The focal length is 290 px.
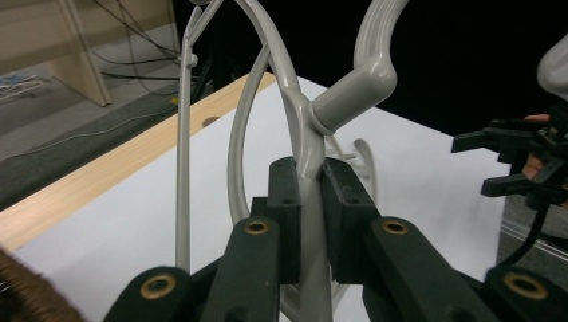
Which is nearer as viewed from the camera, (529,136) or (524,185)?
(524,185)

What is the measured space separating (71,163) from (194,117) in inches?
42.29

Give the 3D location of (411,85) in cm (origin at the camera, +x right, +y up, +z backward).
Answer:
(42.6, 25.4, -96.7)

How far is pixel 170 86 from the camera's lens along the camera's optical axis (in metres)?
1.82

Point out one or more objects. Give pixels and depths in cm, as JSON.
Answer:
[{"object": "hook", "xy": [365, 74], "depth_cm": 9.1}]

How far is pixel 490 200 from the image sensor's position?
0.47 m

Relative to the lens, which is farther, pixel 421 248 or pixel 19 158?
pixel 19 158

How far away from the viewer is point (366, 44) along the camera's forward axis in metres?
0.10

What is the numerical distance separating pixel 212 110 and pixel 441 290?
60.9cm

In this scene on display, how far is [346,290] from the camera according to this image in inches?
13.67

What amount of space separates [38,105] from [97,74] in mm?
409

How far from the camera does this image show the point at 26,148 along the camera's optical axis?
1354 mm

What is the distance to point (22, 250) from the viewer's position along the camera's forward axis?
347 millimetres

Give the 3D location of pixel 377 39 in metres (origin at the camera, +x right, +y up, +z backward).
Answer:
(0.030, 0.040, -0.095)

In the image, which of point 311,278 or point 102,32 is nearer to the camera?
point 311,278

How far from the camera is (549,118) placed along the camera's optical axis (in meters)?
0.34

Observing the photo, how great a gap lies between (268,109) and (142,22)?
1382 mm

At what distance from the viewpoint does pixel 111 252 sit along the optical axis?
13.94 inches
